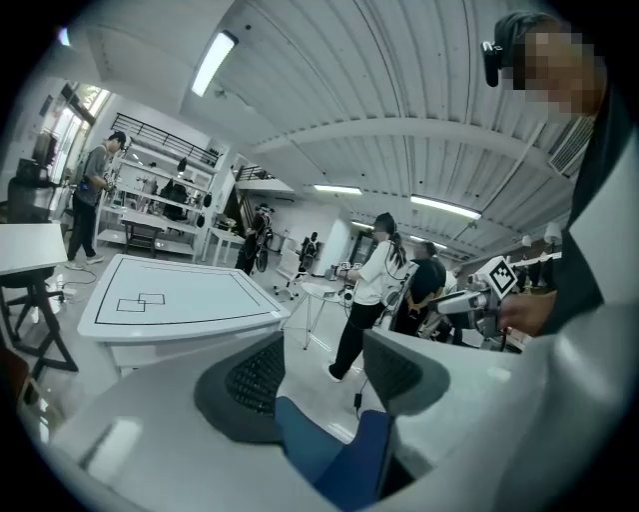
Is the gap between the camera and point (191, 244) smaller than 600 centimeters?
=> yes
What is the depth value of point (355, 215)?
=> 513.2 centimeters
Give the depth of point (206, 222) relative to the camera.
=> 262.2 centimeters
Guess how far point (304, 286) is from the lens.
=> 163.7 centimeters
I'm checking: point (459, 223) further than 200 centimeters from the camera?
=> yes
